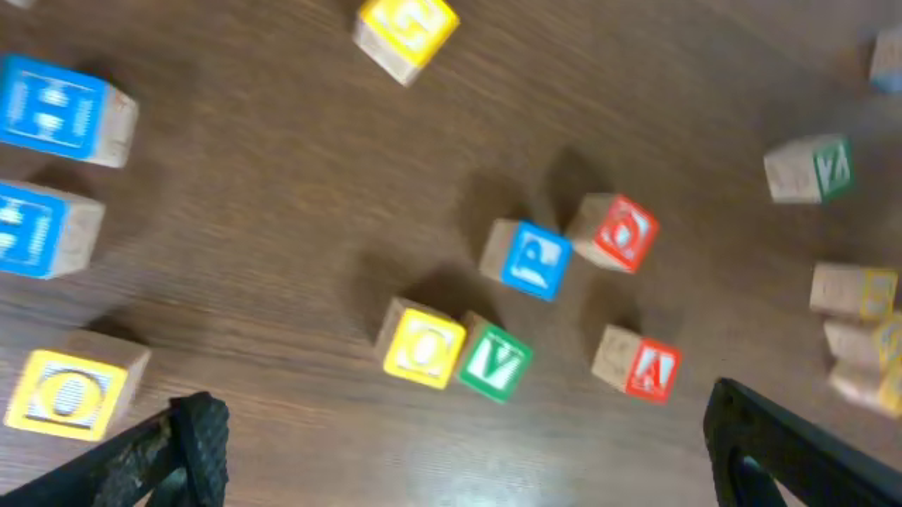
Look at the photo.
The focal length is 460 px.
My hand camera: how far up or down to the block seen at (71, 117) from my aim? 45 millimetres up
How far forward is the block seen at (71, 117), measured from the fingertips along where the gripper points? 96 millimetres
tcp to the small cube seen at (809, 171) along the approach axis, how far 195 millimetres
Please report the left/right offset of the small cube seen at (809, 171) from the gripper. 215 millimetres right
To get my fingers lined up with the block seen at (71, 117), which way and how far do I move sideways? 136 millimetres left
